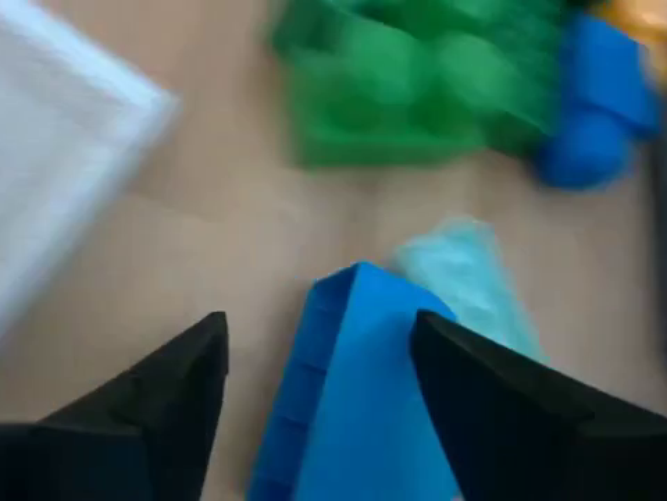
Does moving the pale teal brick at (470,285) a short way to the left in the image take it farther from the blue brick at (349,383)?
No
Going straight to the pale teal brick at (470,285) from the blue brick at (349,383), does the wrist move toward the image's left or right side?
Right
